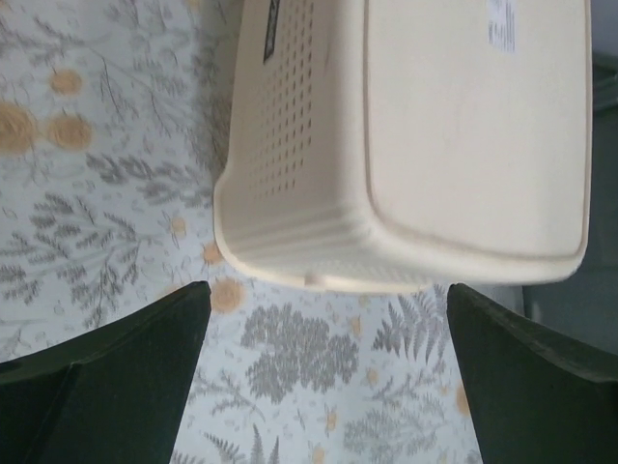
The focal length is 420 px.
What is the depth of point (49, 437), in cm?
6.6
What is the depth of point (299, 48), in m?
0.260
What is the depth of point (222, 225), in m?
0.367
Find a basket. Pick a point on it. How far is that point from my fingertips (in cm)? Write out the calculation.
Where the fingertips would meet: pixel (329, 288), depth ≈ 14.9 cm
Basket: pixel (403, 183), depth ≈ 22.6 cm
Forward = object depth - fingertip depth = 22.6 - 14.9 = 7.7 cm
Right of the fingertips ≈ 3.9 cm
Down from the fingertips ≈ -4.8 cm
Total distance = √(forward² + right² + down²) = √(7.7² + 3.9² + (-4.8)²) = 9.9 cm
